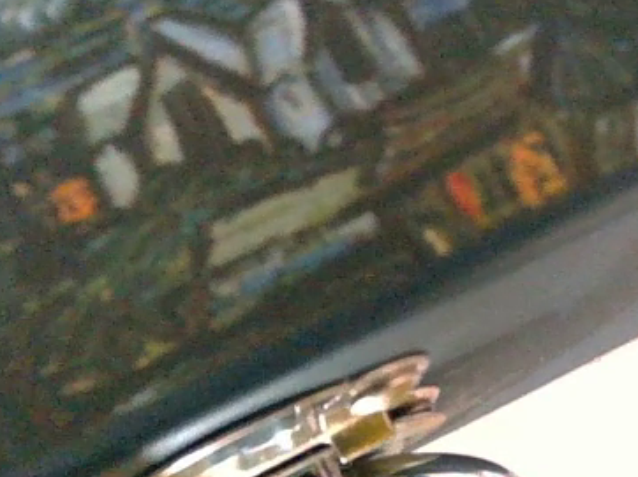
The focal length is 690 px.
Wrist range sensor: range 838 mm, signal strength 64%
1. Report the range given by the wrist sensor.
838 mm
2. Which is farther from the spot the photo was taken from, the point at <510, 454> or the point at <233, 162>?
the point at <510, 454>
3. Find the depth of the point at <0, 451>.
~2.0 inches
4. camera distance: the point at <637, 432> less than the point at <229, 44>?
nope
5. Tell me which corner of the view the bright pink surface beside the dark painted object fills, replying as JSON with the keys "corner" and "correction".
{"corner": "bottom right", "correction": "The surface there is pale, nearly white, not bright pink."}
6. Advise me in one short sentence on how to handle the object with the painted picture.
Grip it gently by its plain edge so the painted picture doesn't get scratched.
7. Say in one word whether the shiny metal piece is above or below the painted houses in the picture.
Below
